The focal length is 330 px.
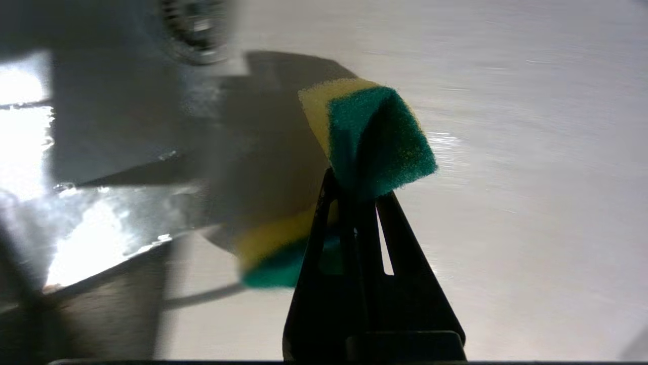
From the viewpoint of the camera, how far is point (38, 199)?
1.008 ft

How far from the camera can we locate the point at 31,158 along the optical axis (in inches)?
11.80

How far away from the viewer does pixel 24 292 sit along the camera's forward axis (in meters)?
0.313

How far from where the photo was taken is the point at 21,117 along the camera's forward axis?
0.291 meters

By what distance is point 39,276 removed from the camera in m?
0.319

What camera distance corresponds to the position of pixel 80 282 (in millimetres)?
340
